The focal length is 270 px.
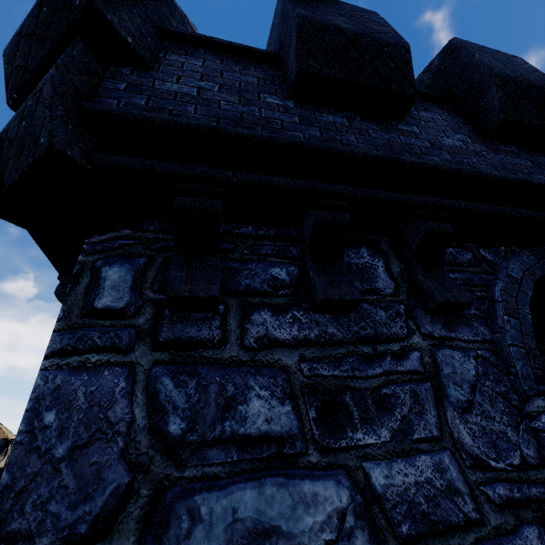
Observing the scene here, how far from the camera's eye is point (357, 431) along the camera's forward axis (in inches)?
64.2

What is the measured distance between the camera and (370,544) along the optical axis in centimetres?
135

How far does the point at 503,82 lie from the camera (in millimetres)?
3307

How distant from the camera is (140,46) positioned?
2.41 metres

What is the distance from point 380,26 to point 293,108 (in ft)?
5.58

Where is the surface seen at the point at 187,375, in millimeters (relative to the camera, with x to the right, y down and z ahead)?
(-494, 598, 1589)

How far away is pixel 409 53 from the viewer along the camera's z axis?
2.98 meters

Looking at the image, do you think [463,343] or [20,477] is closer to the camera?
[20,477]

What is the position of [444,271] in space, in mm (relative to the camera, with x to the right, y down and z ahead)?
(1521, -11, 2416)

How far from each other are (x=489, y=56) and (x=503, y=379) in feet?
13.9

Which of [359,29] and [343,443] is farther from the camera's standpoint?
[359,29]

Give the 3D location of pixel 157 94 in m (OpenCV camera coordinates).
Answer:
(-0.95, -1.47, 2.26)

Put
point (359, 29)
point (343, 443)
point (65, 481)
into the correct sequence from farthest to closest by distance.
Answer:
1. point (359, 29)
2. point (343, 443)
3. point (65, 481)

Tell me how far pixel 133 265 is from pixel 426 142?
314 cm

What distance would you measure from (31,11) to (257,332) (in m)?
3.56

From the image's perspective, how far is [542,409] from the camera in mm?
1900

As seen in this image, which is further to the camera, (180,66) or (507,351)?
(180,66)

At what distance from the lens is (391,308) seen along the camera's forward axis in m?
2.21

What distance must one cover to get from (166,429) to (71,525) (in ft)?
1.57

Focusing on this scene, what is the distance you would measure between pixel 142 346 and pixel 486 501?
2204mm

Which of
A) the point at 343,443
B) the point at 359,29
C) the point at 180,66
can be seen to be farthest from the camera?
the point at 359,29

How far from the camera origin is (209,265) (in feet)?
6.20

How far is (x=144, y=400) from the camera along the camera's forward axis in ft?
4.82
